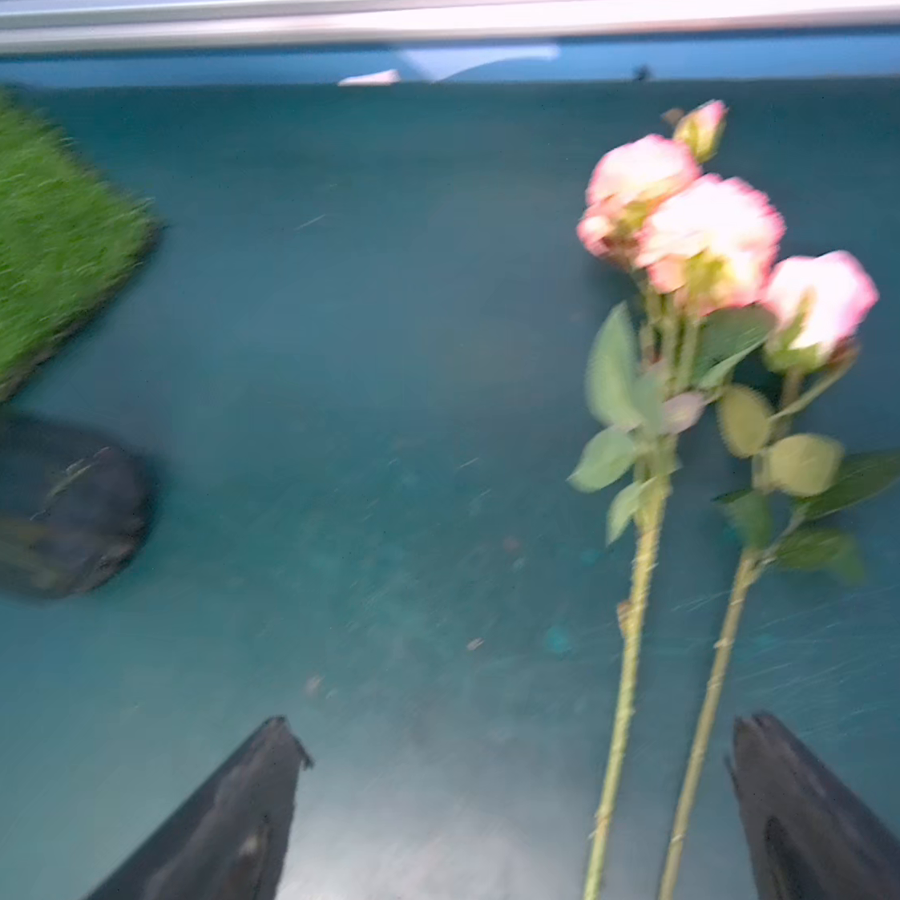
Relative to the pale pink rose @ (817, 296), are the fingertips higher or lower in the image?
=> Lower.
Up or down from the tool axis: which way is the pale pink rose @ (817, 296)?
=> Up.
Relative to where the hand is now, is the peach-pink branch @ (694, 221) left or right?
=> Right.
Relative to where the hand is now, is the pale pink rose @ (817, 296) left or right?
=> Right.
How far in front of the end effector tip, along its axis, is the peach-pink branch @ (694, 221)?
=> 25.3 cm.
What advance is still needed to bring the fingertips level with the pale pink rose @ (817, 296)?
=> 23.3 cm.
